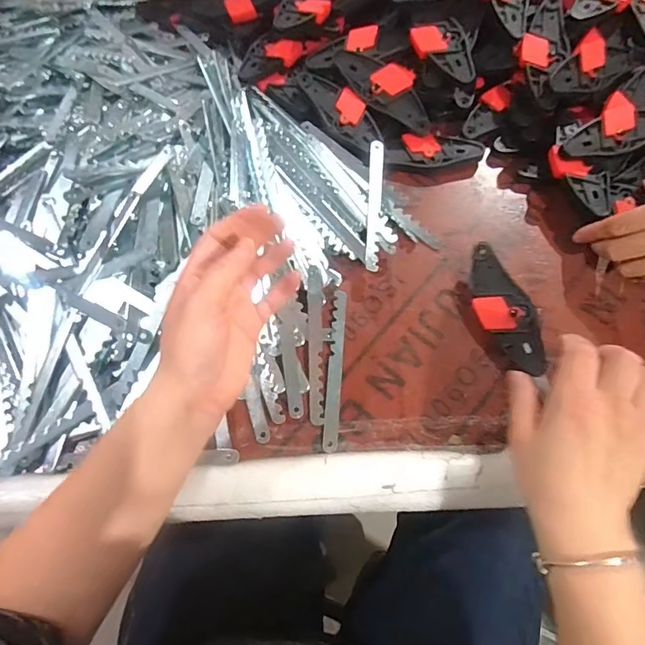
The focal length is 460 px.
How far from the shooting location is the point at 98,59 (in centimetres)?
49.5

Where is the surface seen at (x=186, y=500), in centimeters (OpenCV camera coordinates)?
(-11.1, 14.5, 37.4)

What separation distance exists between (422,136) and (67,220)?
0.372m

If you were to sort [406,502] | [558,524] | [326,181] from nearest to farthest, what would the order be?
[558,524] < [406,502] < [326,181]

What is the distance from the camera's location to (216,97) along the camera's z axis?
0.469 metres

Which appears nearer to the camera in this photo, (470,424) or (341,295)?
(470,424)

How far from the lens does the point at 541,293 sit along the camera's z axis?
43.7cm

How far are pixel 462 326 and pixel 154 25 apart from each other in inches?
20.76

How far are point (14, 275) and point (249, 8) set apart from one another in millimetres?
394

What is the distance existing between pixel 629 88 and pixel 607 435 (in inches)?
14.95

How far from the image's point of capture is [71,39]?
51.8 centimetres

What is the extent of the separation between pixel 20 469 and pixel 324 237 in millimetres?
335

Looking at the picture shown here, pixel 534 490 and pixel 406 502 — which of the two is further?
pixel 406 502

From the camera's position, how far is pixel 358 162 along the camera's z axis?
0.479 meters

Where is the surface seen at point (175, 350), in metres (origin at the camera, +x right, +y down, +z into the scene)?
(-0.091, 0.017, 0.284)

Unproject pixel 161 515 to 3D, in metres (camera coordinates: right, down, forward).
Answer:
(-0.111, 0.133, 0.317)

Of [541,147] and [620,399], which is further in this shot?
[541,147]

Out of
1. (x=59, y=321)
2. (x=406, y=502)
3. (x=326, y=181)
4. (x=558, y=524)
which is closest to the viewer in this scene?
(x=558, y=524)

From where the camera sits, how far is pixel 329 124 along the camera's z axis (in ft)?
1.590

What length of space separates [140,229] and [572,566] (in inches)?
16.81

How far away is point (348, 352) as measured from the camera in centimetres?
42.1

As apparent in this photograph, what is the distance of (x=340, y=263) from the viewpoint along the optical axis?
1.481ft

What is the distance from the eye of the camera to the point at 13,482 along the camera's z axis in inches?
14.86
